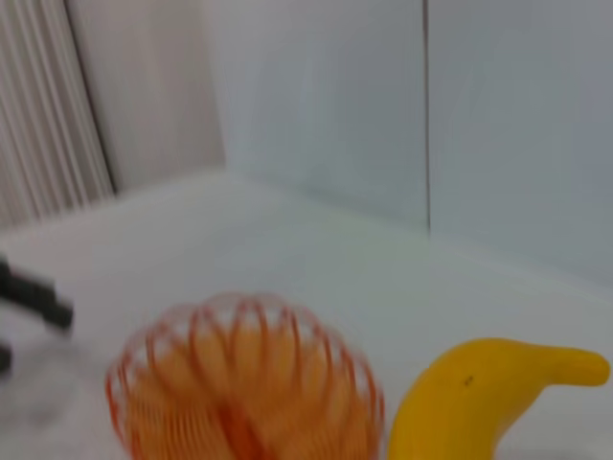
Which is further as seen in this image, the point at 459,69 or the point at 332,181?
the point at 332,181

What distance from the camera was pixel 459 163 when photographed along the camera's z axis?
1.719ft

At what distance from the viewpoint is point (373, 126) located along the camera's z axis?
0.600 m

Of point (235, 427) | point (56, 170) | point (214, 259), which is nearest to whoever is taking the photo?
point (235, 427)

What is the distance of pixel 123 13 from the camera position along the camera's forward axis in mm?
1529

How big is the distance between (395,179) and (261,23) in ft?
0.874

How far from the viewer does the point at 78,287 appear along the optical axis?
57.2 cm

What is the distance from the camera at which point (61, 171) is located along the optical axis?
6.618 ft

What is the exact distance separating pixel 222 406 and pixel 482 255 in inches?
11.16

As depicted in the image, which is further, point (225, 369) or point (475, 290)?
point (475, 290)

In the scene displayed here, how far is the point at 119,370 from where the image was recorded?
42.3 cm

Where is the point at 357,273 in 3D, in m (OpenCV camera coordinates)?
(0.041, 0.038, 0.526)

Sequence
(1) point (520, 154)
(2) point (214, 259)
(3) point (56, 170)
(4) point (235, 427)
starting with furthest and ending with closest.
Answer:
(3) point (56, 170) > (2) point (214, 259) > (1) point (520, 154) > (4) point (235, 427)

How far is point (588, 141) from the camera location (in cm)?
42.3

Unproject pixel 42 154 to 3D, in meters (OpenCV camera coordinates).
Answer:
(-0.903, -0.256, 1.958)

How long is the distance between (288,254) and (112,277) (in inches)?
6.97

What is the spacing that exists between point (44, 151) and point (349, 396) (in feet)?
6.195

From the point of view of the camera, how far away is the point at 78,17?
5.977 ft

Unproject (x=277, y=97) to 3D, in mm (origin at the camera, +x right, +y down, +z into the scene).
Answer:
(-44, -167, 725)

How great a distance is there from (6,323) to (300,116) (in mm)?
382

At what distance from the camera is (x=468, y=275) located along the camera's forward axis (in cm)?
50.0

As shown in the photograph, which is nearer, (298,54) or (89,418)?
(89,418)

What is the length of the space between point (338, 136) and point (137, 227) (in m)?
0.273
